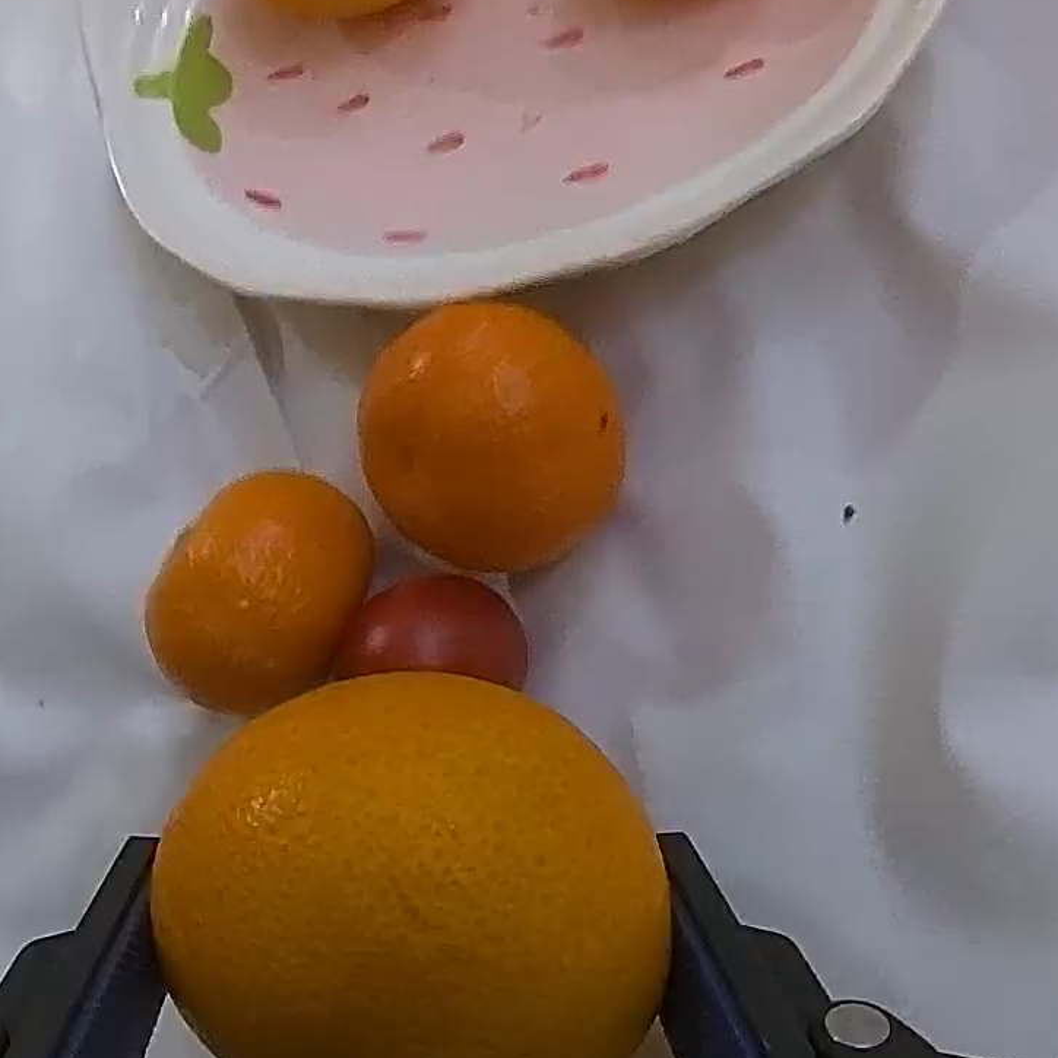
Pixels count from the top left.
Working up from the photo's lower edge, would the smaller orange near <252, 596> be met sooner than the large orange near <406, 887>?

No

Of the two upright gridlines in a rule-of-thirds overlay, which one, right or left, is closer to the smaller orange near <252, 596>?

Left

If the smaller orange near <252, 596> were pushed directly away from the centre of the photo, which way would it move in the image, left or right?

Left

